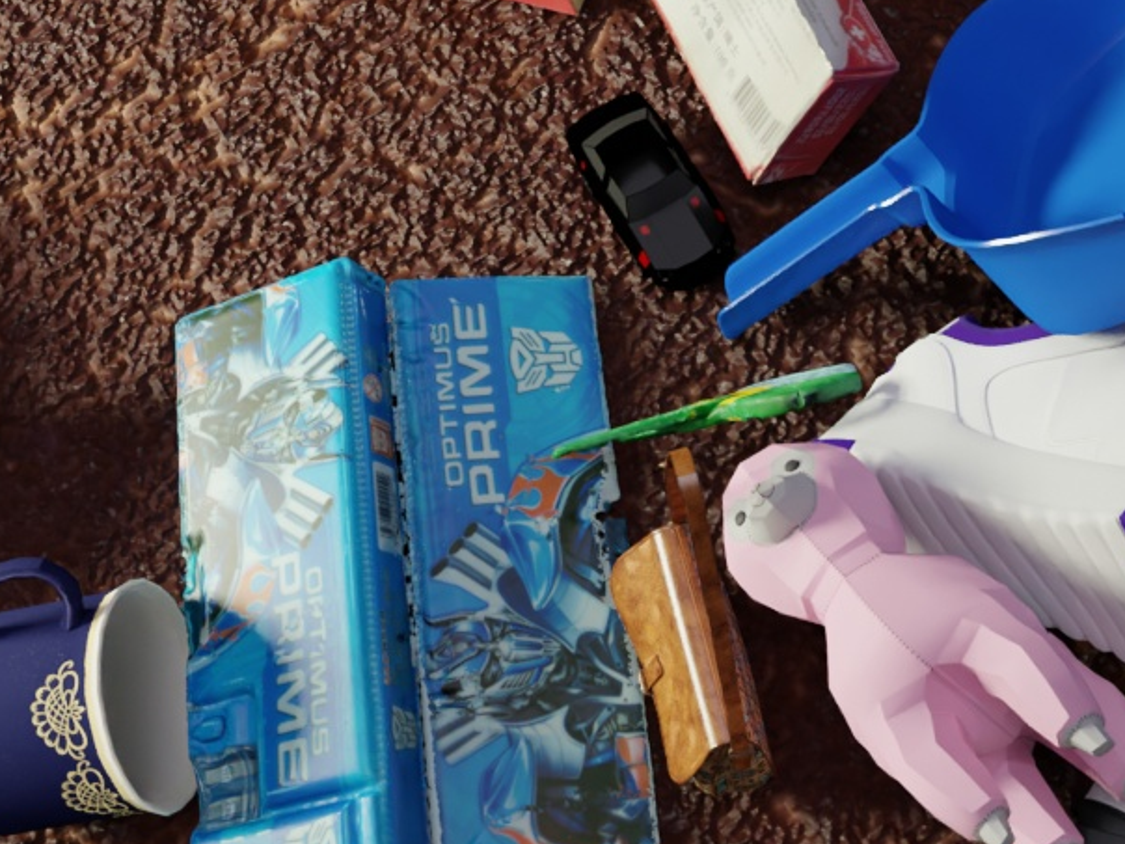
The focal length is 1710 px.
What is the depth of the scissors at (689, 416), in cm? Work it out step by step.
Edges: (552, 457), (858, 369)
Physical span parallel to the image plane ≈ 12.1 cm
Span in pixels = sqrt((858 - 552)^2 + (457 - 369)^2) = 318 px
Distance from the camera = focal length * physical span / span in pixels = 1710 * 12.1 / 318 = 65.1 cm
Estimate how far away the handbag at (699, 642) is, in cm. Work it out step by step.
Edges: (670, 451), (758, 788)
Physical span parallel to the image plane ≈ 11.3 cm
Span in pixels = sqrt((758 - 670)^2 + (788 - 451)^2) = 348 px
Distance from the camera = focal length * physical span / span in pixels = 1710 * 11.3 / 348 = 55.5 cm
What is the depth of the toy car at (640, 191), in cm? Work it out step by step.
Edges: (593, 110), (712, 280)
Physical span parallel to the image plane ≈ 8.5 cm
Span in pixels = sqrt((712 - 593)^2 + (280 - 110)^2) = 208 px
Distance from the camera = focal length * physical span / span in pixels = 1710 * 8.5 / 208 = 69.9 cm
